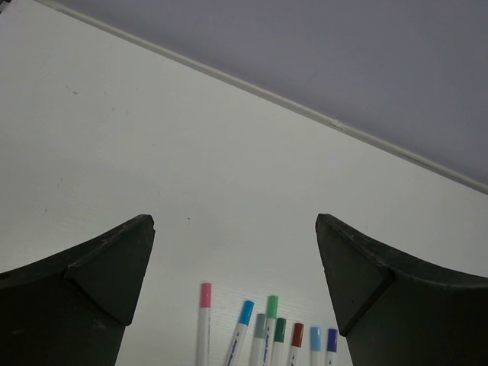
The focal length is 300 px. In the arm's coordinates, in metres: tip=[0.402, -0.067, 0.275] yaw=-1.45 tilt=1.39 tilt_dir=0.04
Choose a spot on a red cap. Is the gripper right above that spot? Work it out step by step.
Red cap: pixel (206, 293)
Going straight down, the gripper lands at: (157, 291)
Gap right in the image ≈ 0.060 m
Gap up in the image ≈ 0.002 m
Image right, in the arm's axes = (cos(yaw), sin(yaw)) = (cos(-1.45), sin(-1.45)) = (0.121, -0.993)
Image up, in the arm's axes = (-sin(yaw), cos(yaw)) = (0.993, 0.121)
Move = gap right × image right + gap up × image up = 0.060 × (0.121, -0.993) + 0.002 × (0.993, 0.121) = (0.009, -0.059) m
New position = tip + move = (0.402, -0.067) + (0.009, -0.059) = (0.411, -0.126) m
Distance to move = √(0.009² + (-0.059)²) = 0.060 m
Lined up (within 0.02 m)? 0.060 ≥ 0.02, so no
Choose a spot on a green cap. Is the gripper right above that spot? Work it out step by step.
Green cap: pixel (271, 309)
Going straight down, the gripper lands at: (157, 291)
Gap right in the image ≈ 0.152 m
Gap up in the image ≈ -0.013 m
Image right, in the arm's axes = (cos(yaw), sin(yaw)) = (cos(-1.45), sin(-1.45)) = (0.121, -0.993)
Image up, in the arm's axes = (-sin(yaw), cos(yaw)) = (0.993, 0.121)
Move = gap right × image right + gap up × image up = 0.152 × (0.121, -0.993) + (-0.013) × (0.993, 0.121) = (0.005, -0.153) m
New position = tip + move = (0.402, -0.067) + (0.005, -0.153) = (0.407, -0.220) m
Distance to move = √(0.005² + (-0.153)²) = 0.153 m
Lined up (within 0.02 m)? 0.153 ≥ 0.02, so no
